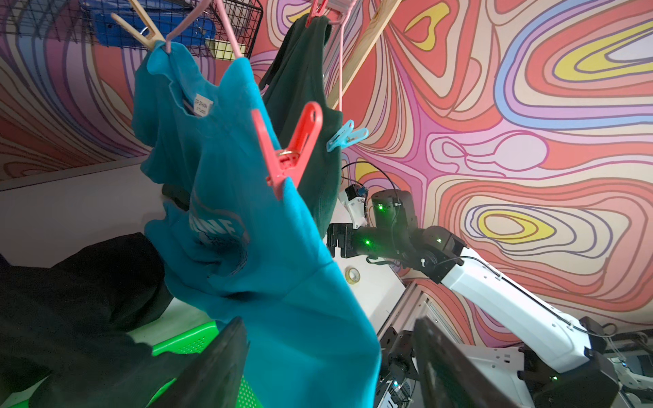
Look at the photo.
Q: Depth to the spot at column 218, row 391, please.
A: Close to 7.5 centimeters.
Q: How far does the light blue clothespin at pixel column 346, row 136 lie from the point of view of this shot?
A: Around 28.7 centimeters.
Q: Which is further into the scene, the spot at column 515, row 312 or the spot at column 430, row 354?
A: Farther: the spot at column 515, row 312
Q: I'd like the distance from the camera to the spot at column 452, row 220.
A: Around 66.9 centimeters.
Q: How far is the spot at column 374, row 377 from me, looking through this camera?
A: About 10.4 centimeters.
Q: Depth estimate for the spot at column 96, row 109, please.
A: Depth: 47.0 centimeters.
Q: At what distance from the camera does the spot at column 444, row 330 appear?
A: Close to 77.2 centimeters.
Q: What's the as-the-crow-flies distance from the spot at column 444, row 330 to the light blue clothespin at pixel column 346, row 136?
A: Roughly 78.1 centimeters in a straight line.
